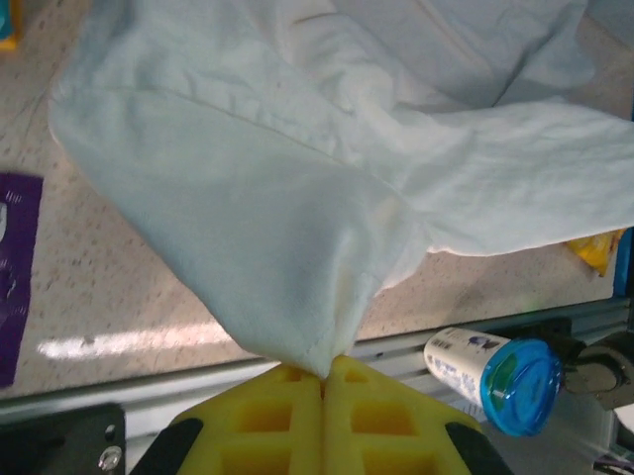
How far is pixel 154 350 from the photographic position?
0.956 ft

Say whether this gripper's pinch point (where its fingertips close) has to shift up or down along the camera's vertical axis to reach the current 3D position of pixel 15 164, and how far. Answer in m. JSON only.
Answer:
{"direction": "up", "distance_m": 0.080}

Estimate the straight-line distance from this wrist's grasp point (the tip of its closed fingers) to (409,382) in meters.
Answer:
0.373

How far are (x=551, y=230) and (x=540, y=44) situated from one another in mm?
295

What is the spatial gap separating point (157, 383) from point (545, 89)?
1.831ft

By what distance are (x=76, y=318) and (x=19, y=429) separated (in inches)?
3.09

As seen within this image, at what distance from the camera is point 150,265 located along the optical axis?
0.285 meters

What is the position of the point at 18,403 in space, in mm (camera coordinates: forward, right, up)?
(252, -197, -110)

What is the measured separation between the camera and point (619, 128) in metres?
0.401

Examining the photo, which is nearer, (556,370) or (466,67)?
(556,370)

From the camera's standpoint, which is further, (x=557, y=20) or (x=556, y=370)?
(x=557, y=20)

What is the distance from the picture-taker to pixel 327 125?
0.316 m

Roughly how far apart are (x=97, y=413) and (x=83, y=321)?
69mm

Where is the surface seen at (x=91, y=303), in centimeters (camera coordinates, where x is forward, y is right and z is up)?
(26.8, -15.8, -4.6)

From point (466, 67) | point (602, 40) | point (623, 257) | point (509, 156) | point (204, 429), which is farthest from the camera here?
point (623, 257)

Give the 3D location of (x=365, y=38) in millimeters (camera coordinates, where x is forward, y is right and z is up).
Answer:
(349, 44, 181)

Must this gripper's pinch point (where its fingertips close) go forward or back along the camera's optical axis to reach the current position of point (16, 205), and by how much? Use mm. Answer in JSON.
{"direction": "forward", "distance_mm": 144}

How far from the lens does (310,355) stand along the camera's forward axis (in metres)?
0.084

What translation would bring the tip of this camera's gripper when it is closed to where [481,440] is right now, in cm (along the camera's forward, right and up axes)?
(-3.5, 2.4, 0.3)

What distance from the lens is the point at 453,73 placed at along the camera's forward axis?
16.48 inches

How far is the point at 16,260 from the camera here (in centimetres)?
24.0

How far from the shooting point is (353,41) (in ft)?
1.106

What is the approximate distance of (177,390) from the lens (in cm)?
30.2

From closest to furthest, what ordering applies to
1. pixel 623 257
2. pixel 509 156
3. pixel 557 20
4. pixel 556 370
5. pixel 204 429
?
pixel 204 429 < pixel 509 156 < pixel 556 370 < pixel 557 20 < pixel 623 257

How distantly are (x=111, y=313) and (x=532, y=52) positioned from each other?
0.553 m

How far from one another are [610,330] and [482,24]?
0.568 meters
